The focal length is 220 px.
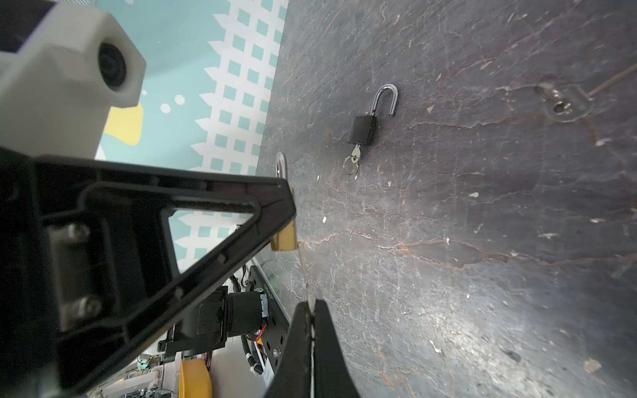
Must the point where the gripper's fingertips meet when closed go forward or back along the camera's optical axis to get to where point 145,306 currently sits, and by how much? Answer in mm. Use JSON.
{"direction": "back", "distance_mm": 27}

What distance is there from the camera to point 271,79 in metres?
0.639

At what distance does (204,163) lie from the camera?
59.3 cm

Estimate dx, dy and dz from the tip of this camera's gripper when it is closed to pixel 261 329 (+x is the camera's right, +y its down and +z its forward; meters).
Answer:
(-0.084, 0.164, 0.273)

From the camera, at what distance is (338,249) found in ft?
0.855

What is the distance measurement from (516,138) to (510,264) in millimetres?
71

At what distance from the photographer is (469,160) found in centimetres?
15.6

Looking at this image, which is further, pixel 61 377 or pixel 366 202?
pixel 366 202

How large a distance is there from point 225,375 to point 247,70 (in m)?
0.734

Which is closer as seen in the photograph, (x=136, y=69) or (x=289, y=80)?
(x=136, y=69)

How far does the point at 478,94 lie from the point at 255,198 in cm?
16.9

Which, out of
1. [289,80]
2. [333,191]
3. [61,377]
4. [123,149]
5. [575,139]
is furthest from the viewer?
[123,149]

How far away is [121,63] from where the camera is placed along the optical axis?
0.109 metres

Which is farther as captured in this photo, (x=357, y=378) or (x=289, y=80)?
(x=289, y=80)

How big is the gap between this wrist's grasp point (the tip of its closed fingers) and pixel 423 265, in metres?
0.117

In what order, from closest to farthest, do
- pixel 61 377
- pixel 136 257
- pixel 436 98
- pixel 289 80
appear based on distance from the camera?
pixel 61 377
pixel 136 257
pixel 436 98
pixel 289 80

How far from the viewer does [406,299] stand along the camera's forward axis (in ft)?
0.592

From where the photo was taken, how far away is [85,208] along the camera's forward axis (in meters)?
0.068

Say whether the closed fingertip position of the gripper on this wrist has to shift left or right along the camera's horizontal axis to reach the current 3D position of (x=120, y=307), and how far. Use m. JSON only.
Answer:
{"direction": "left", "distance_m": 0.058}

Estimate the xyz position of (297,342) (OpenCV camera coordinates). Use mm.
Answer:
(-5, 45, 70)

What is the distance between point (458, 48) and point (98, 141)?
9.57 inches

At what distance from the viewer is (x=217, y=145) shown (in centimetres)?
60.1

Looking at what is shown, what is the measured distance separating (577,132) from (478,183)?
1.93 inches

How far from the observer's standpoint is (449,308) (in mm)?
154

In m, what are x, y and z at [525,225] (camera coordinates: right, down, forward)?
(0.121, 0.018, 0.126)

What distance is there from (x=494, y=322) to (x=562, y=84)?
131mm

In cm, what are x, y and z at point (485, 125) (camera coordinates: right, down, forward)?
(11.6, -4.1, 15.0)
